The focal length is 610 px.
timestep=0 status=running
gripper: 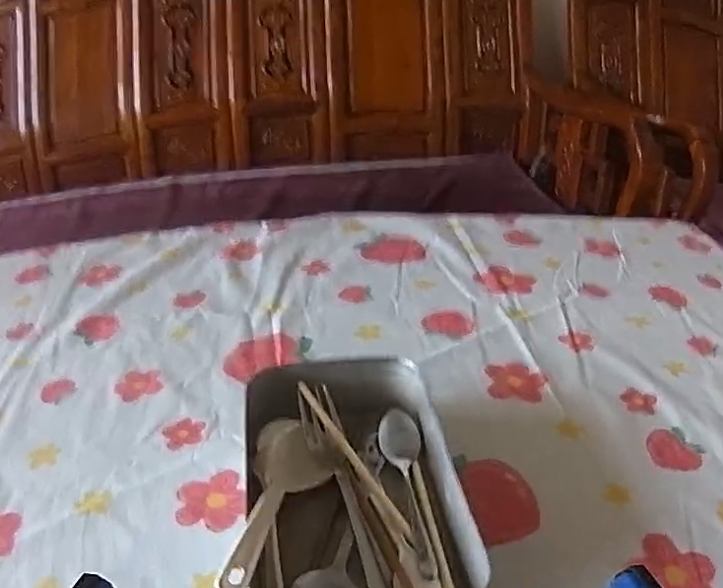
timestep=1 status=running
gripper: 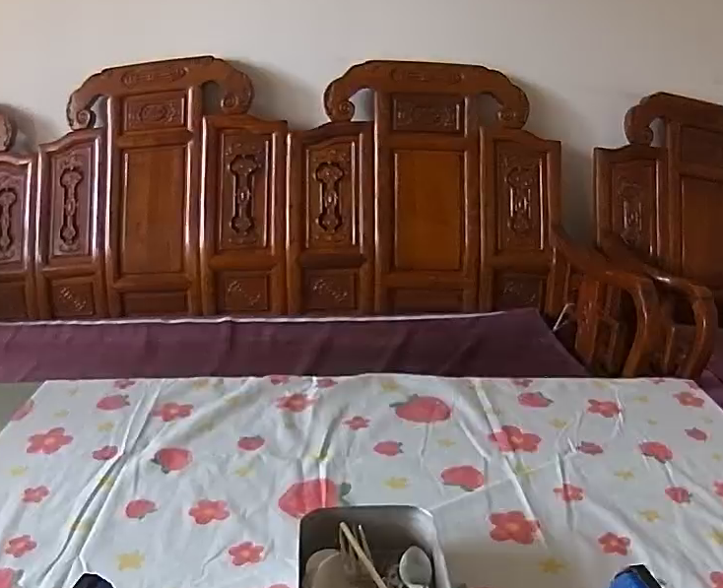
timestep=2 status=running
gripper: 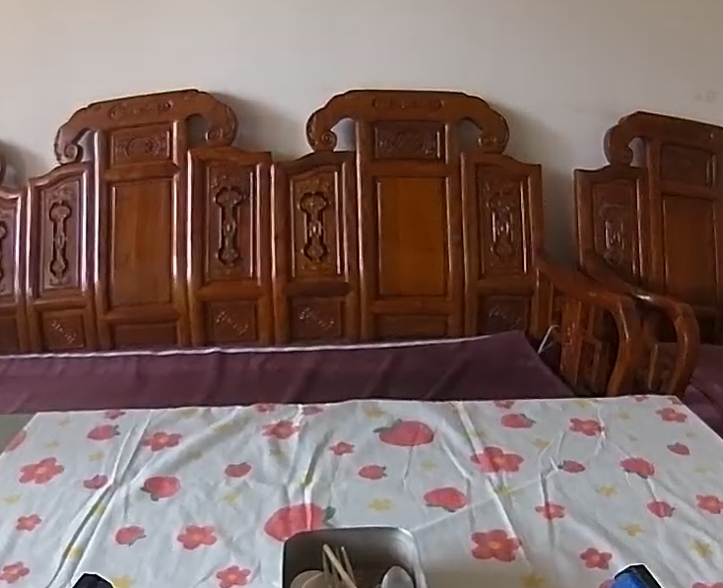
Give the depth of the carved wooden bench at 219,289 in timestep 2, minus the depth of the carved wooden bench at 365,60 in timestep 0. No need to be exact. 206 mm
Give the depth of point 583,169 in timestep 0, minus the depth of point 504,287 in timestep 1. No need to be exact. -460 mm
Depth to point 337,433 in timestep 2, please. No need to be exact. 829 mm
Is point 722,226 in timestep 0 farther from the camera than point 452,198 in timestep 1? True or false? false
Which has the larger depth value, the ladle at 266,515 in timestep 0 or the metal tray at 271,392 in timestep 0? the metal tray
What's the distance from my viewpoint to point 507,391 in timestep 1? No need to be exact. 873 mm
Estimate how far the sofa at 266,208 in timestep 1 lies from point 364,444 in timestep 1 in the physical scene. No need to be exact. 924 mm
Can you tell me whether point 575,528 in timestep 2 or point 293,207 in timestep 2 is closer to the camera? point 575,528 in timestep 2
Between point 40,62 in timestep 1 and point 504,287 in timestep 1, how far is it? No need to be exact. 1445 mm
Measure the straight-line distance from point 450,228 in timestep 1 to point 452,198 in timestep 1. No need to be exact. 77 mm
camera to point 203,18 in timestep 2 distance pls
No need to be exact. 1503 mm
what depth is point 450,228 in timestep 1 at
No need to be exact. 1532 mm
